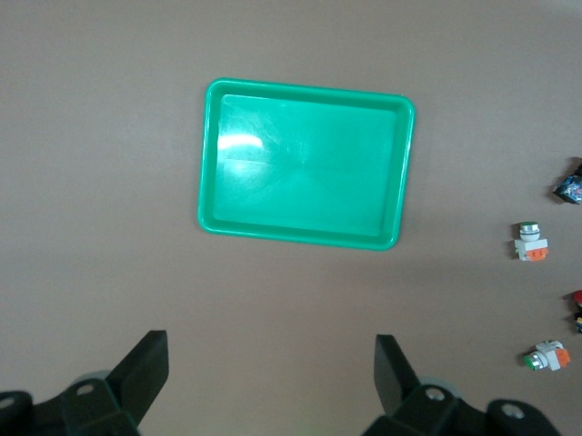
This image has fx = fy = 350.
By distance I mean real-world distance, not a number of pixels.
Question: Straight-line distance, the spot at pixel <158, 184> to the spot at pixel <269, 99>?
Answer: approx. 9.4 inches

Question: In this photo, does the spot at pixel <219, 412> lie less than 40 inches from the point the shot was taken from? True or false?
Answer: true

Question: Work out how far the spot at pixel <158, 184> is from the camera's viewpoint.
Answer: approx. 23.9 inches

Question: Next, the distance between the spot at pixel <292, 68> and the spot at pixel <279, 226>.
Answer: approx. 10.4 inches

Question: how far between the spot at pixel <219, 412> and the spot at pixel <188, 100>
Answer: approx. 22.5 inches

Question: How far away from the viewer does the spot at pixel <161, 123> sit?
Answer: approx. 23.3 inches

